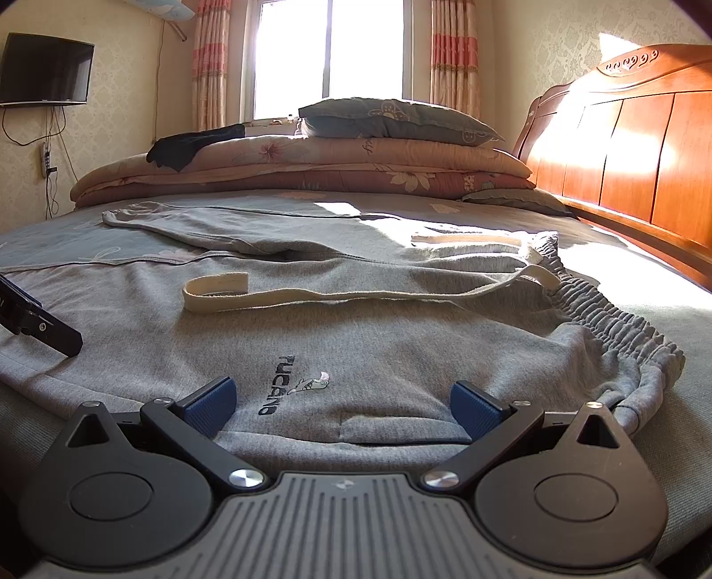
Of the surface at (432, 454) and the surface at (297, 60), which sits deeper in the scene? the surface at (297, 60)
Report the depth value at the surface at (95, 116). about 150.1 cm
Of the two, the surface at (253, 34) and the surface at (505, 315), which one is farther back? the surface at (253, 34)
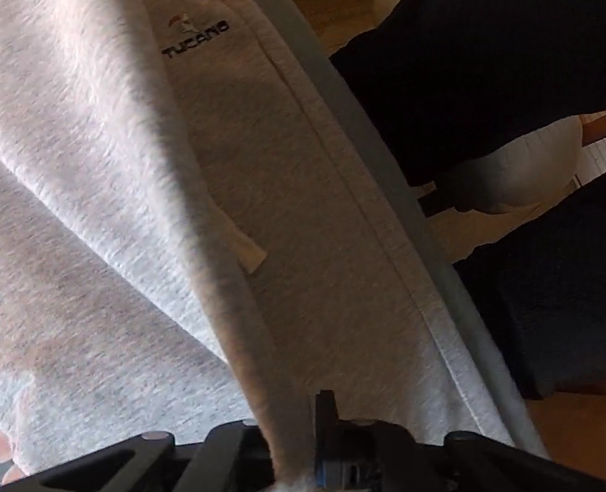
Of the surface at (18, 162) and the surface at (465, 55), which sits deeper in the scene? the surface at (465, 55)
Report the depth value at the surface at (71, 253). about 15.2 cm
Of the two, the surface at (452, 96) and the surface at (352, 460), which one is farther back? the surface at (452, 96)
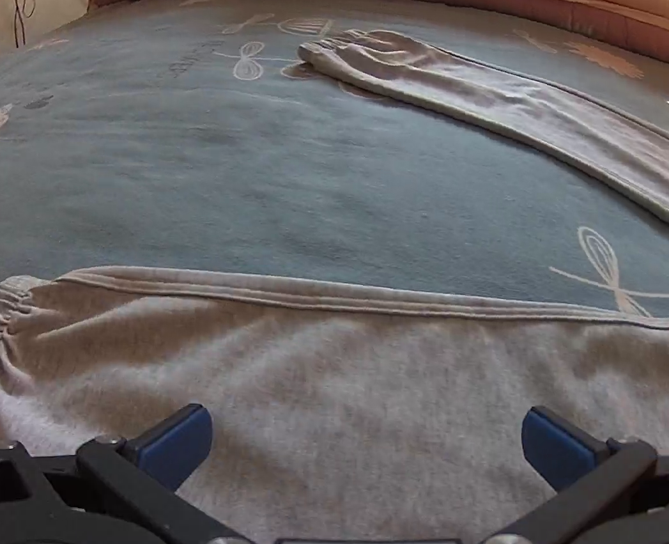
Of the surface at (42, 311) and the surface at (466, 201), which sits deeper in the scene? the surface at (466, 201)
Report the depth value at the surface at (358, 69). about 50.2 cm
Of the two, the surface at (257, 447) and the surface at (140, 503), which one is farther back? the surface at (257, 447)
